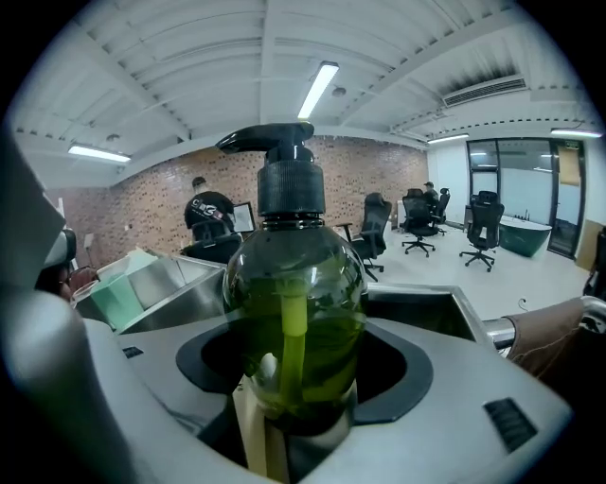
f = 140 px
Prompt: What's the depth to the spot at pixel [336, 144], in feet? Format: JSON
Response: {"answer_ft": 10.7}

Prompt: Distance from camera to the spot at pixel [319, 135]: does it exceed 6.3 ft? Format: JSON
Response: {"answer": true}

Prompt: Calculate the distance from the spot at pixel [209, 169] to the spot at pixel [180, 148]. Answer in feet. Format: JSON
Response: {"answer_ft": 3.2}

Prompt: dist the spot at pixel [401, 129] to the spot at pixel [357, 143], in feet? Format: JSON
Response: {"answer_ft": 4.8}

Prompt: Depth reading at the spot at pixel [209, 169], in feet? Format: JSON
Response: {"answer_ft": 9.2}

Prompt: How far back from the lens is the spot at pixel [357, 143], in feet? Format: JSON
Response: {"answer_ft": 11.1}

